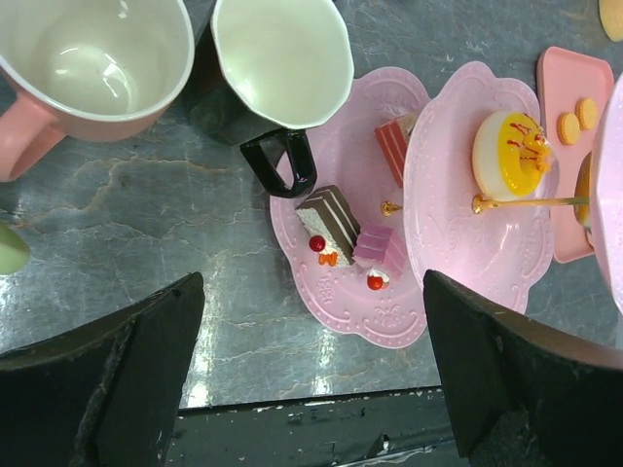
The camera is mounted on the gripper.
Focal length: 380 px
### After a 180-degree roll of the camera about its lens axis, is the yellow glaze near x=524, y=151 pictured to the right or left of the pink mug near x=95, y=68?
left

### A lid slides in horizontally and hides the pink mug near x=95, y=68 only after hiding the yellow glaze near x=524, y=151. From which side of the image does it enter: right or left?
right

